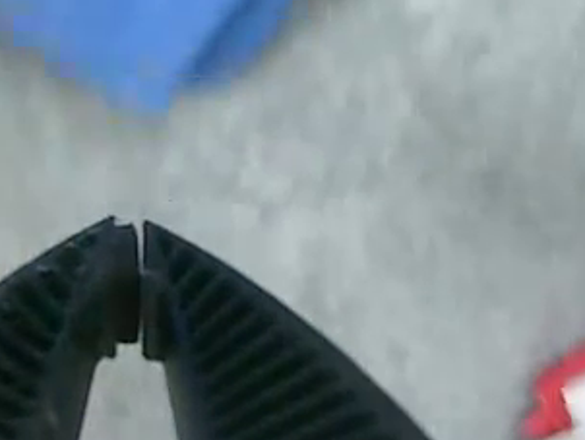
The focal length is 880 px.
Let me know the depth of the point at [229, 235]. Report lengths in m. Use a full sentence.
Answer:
Judging by eye, the point at [229, 235] is 0.220 m from the camera.
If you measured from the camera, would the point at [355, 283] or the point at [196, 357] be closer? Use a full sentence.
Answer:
Between the point at [355, 283] and the point at [196, 357], the one more in the foreground is the point at [196, 357].
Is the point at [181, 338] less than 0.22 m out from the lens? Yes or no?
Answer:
Yes.
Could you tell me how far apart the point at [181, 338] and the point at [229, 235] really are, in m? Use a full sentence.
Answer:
The 3D distance between the point at [181, 338] and the point at [229, 235] comes to 0.111 m.
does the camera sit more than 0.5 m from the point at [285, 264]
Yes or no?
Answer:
No.
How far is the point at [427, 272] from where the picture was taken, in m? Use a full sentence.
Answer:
The depth of the point at [427, 272] is 0.231 m.
